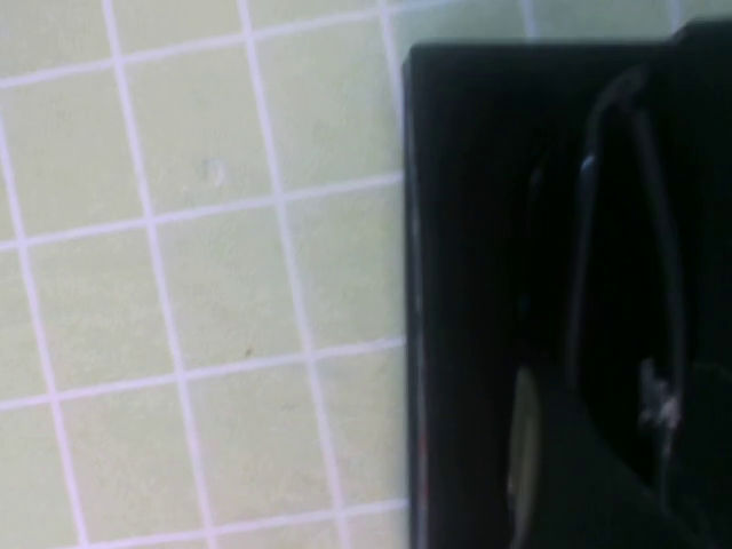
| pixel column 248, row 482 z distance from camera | 213 millimeters |
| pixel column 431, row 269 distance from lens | 190 millimeters |
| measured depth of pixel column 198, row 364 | 213 millimeters |
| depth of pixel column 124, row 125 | 214 millimeters |
